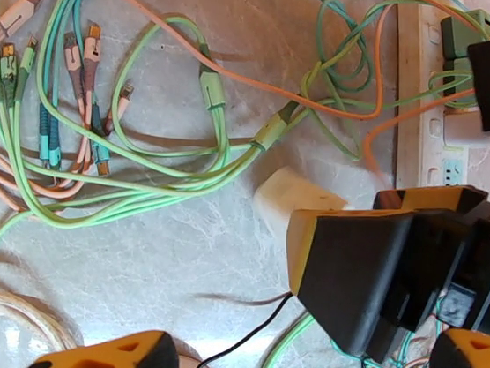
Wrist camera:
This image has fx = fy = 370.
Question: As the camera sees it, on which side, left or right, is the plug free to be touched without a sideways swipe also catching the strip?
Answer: left

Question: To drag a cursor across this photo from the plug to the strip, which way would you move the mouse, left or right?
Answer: right

